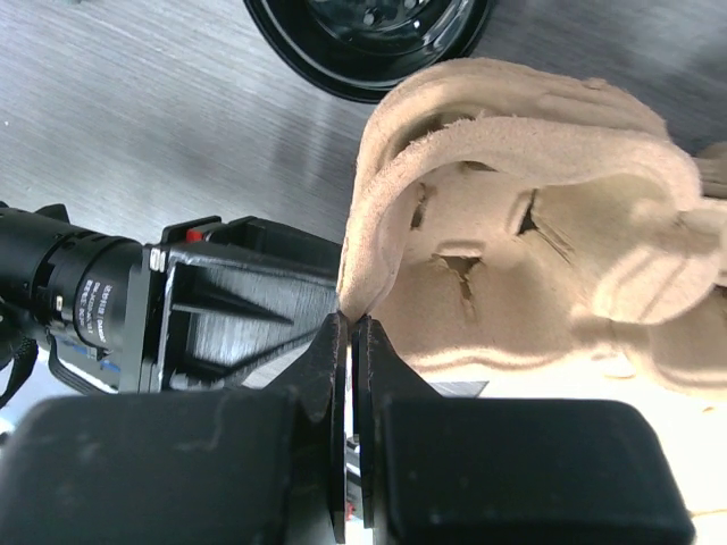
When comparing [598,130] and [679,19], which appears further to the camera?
[679,19]

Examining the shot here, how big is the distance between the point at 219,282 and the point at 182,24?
0.151 m

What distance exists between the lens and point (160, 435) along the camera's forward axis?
3.3 centimetres

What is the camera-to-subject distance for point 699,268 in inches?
4.90

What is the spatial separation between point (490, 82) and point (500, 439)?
0.110m

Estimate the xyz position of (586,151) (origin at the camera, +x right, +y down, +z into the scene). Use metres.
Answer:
(0.053, -0.029, 0.105)

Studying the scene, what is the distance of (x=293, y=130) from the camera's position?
252 millimetres

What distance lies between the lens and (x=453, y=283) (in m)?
0.176

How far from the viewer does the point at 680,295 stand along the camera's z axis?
0.431ft

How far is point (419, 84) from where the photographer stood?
0.123m

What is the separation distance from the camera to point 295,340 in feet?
0.625

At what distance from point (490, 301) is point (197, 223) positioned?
0.471ft

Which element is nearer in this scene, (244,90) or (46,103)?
(244,90)

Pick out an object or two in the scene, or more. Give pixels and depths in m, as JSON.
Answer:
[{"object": "black lid", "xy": [364, 33], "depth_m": 0.166}]

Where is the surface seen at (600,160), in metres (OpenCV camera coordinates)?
(0.056, -0.027, 0.106)

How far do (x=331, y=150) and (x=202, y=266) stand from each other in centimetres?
10.9

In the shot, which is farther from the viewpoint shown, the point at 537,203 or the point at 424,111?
the point at 537,203

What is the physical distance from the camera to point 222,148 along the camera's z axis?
10.88 inches
